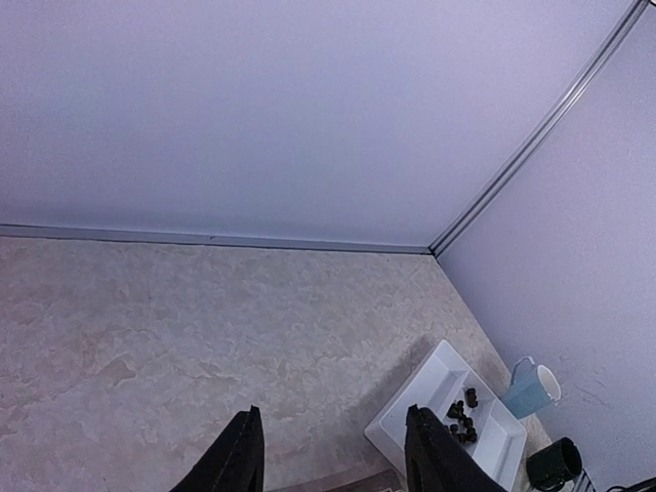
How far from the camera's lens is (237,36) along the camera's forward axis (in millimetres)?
346

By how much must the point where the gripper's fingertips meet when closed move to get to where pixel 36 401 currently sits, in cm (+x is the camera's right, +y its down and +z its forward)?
(-29.2, 10.3, 15.9)

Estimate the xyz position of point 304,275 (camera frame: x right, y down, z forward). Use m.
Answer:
(-0.041, 0.049, 0.615)

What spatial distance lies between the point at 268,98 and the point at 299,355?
0.345m

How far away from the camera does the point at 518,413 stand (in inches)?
23.56

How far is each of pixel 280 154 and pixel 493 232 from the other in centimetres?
63.4

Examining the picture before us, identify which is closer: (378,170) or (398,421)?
(398,421)

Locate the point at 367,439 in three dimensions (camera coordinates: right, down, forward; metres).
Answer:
(0.052, 0.260, 0.441)

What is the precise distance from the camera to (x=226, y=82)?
15.19 inches

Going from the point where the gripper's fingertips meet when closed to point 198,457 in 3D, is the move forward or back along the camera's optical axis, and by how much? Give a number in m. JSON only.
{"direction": "forward", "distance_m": 0.221}

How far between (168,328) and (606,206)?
88.3 cm

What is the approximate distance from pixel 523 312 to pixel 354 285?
47.1cm

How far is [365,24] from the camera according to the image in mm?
398

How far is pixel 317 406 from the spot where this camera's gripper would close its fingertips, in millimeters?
382

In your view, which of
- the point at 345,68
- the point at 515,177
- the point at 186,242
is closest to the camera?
the point at 345,68

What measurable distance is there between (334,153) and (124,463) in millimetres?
505

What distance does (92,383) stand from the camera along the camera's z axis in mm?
304

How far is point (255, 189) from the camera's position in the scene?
0.544 metres

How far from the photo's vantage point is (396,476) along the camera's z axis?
39.0cm

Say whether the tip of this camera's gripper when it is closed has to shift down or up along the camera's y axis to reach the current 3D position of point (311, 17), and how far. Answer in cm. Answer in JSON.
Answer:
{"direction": "up", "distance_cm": 31.6}

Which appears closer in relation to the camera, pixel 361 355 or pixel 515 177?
pixel 361 355

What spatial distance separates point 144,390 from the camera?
0.335 meters

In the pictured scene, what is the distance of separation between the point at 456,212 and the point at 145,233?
29.19 inches

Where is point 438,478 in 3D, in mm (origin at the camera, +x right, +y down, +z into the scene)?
(23, 48, 63)

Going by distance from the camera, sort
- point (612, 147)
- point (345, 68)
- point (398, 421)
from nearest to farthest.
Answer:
point (345, 68) → point (398, 421) → point (612, 147)

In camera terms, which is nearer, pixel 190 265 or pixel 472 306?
pixel 190 265

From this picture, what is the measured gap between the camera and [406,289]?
754 mm
